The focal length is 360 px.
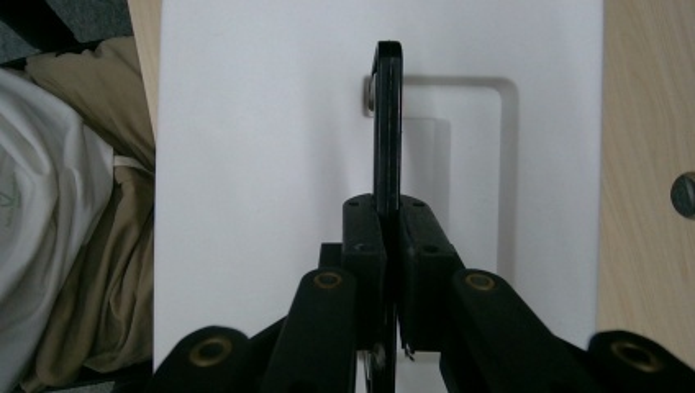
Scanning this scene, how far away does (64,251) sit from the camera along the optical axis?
0.37 metres

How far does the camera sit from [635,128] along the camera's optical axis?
0.37m

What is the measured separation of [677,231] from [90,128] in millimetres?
660

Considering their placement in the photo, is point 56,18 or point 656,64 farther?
point 56,18

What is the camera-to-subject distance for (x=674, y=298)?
360mm

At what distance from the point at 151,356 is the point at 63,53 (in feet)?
1.34

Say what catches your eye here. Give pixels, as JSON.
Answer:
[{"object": "thin black handle", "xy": [389, 123]}, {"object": "flat white lid", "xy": [263, 164]}]

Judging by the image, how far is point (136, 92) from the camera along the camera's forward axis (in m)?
0.43

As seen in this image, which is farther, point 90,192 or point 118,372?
point 118,372

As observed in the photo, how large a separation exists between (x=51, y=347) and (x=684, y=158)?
0.70 metres

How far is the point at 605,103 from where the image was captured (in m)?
0.37

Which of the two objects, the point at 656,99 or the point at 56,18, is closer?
the point at 656,99

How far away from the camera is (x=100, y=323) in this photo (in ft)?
1.37

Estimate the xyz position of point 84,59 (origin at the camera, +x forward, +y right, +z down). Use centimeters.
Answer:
(42.9, -31.9, -16.6)

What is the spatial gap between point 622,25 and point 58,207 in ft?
2.03

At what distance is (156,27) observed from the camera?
359 mm

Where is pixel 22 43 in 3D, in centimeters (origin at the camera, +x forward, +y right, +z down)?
(99.6, -91.2, -42.9)

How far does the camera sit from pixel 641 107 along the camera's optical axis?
368mm
